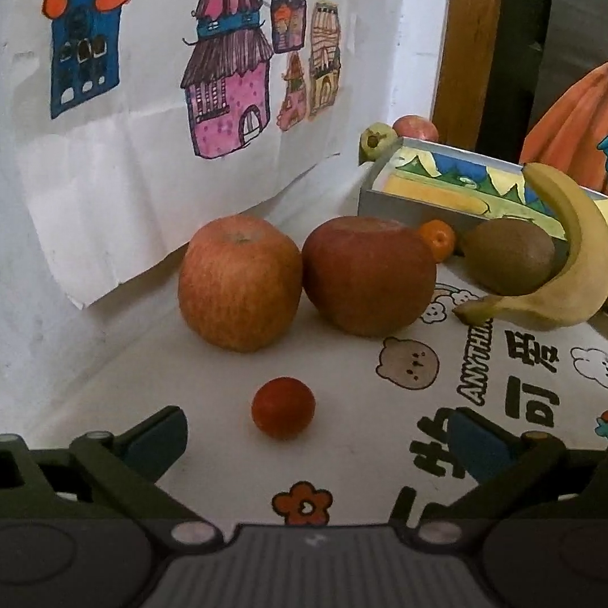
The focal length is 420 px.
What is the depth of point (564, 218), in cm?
26.4
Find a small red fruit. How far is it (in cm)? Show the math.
Position in the image: (282, 406)
Endpoints: (260, 431), (306, 385)
Apparent size = sqrt((306 - 260)**2 + (431 - 385)**2) = 65 px
Actual size ~ 2.5 cm
Depth = focal length * actual size / apparent size = 420 * 2.5 / 65 = 16.2 cm
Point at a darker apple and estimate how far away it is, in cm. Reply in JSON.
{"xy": [367, 276], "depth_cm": 19.4}
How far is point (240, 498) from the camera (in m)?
0.139
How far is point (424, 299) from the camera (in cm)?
20.9
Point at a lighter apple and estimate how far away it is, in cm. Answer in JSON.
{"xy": [238, 283], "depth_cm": 17.5}
